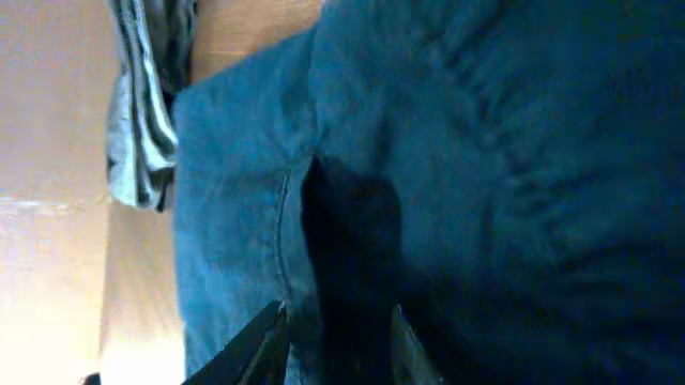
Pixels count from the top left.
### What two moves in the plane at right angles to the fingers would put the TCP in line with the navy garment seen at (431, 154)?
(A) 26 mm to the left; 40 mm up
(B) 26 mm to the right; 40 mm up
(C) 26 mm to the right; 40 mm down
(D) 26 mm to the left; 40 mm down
B

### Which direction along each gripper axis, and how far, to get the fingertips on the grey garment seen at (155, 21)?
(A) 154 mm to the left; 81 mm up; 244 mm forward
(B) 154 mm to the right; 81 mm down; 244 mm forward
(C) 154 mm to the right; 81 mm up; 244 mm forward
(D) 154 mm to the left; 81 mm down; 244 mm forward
A

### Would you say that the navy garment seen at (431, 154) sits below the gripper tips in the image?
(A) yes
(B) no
B

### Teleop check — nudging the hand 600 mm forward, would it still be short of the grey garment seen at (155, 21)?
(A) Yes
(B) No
B

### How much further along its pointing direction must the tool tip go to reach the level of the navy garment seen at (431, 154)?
20 mm

